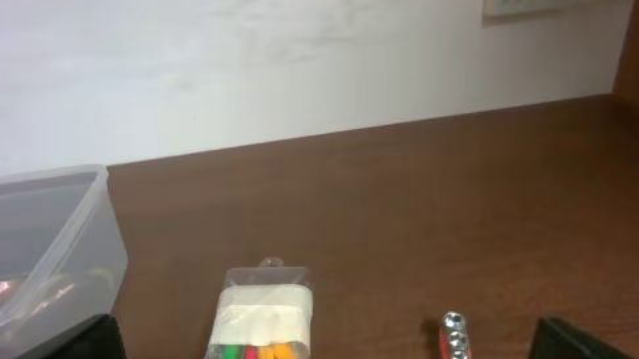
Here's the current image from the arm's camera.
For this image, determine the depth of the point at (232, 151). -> 61.5 centimetres
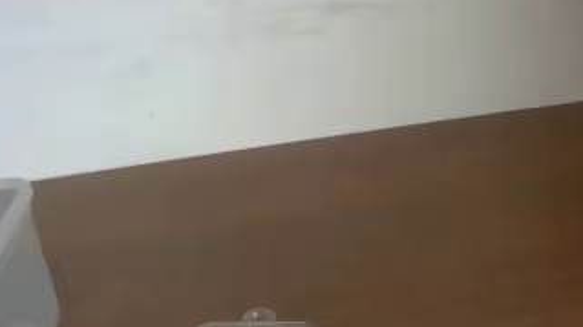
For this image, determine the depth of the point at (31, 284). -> 36.0 centimetres
